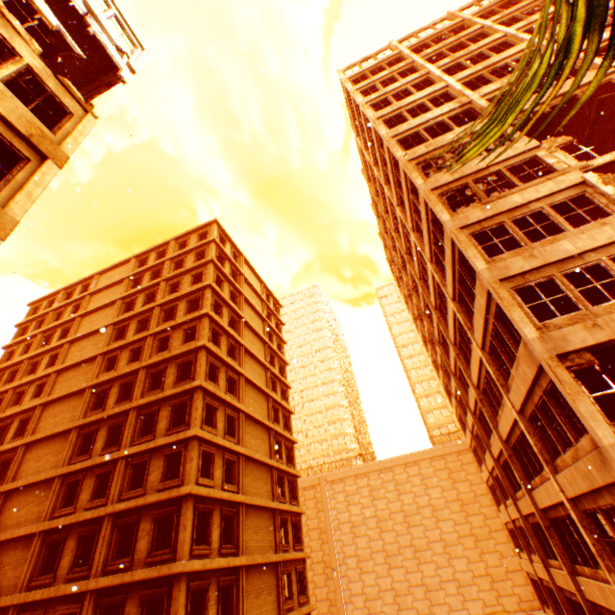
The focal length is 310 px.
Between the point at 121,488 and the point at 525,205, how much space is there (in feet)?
80.6

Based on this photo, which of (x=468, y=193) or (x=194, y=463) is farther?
(x=194, y=463)

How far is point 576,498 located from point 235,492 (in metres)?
17.4

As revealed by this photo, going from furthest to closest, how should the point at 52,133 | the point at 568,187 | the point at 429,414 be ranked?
the point at 429,414 > the point at 568,187 > the point at 52,133

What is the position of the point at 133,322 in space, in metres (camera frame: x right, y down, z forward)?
(-15.15, 1.29, 26.70)

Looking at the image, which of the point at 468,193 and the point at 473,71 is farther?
the point at 473,71

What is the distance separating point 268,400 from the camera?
1125 inches

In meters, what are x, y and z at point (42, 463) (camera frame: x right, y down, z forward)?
(-18.16, 10.71, 21.09)

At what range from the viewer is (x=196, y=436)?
58.0 feet

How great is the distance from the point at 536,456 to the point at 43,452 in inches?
1174

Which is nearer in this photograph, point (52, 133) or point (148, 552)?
point (52, 133)

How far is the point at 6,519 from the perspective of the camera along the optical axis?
1950cm

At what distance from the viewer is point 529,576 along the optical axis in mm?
22891

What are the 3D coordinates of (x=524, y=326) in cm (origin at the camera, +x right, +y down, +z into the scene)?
(660, 57, 936)

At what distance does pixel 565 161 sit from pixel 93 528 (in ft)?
94.5

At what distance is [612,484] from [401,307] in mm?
68836

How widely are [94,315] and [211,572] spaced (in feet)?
80.8

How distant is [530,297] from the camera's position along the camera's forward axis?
12086 mm

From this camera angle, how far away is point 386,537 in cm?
4350

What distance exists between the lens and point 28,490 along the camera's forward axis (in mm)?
20188

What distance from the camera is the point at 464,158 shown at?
1947 mm

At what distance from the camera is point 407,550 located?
41.9 metres

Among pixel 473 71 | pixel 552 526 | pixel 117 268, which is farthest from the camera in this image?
pixel 117 268
